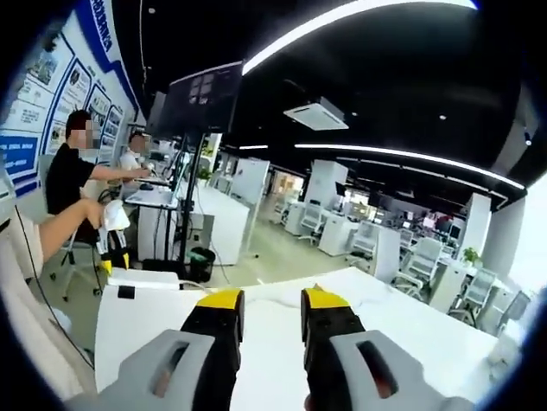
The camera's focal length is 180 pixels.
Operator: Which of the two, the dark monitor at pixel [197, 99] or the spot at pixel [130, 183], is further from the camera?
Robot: The spot at pixel [130, 183]
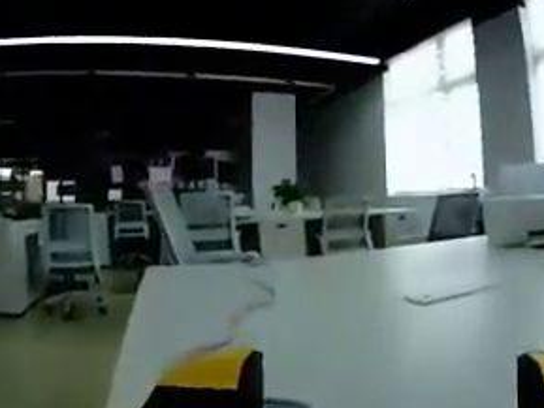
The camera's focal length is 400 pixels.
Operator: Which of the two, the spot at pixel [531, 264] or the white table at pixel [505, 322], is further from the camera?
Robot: The spot at pixel [531, 264]
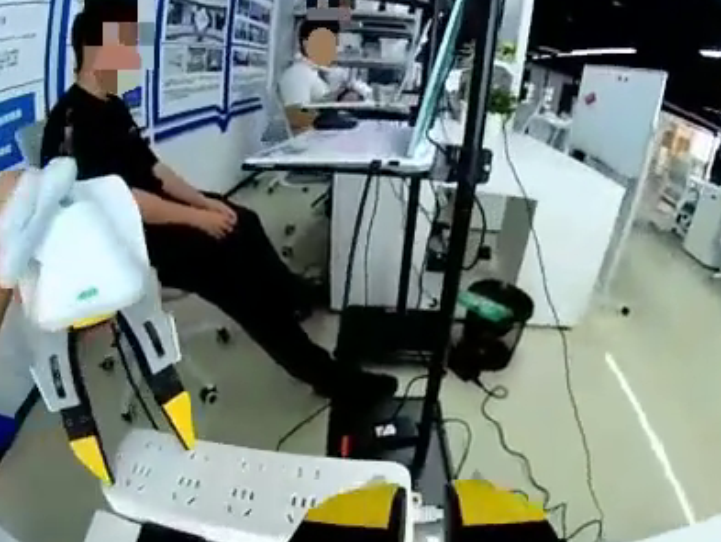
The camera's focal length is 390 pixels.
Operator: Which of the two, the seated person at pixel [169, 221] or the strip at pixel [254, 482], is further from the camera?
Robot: The seated person
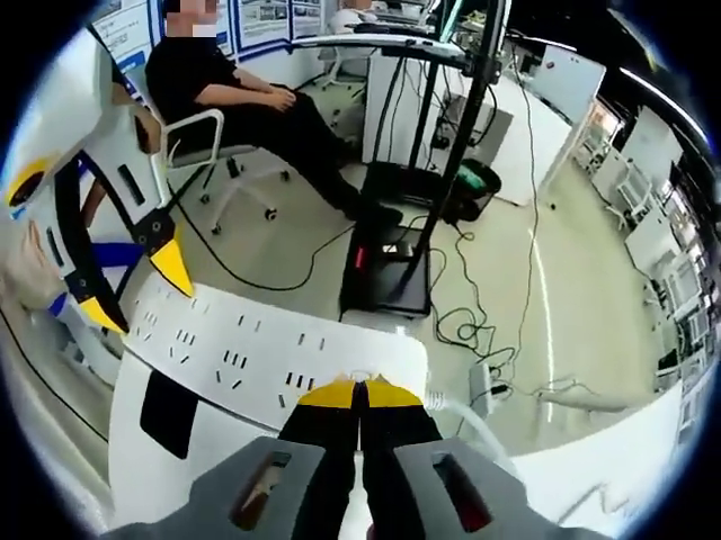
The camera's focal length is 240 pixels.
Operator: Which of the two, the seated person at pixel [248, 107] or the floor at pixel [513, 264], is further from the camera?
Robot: The floor
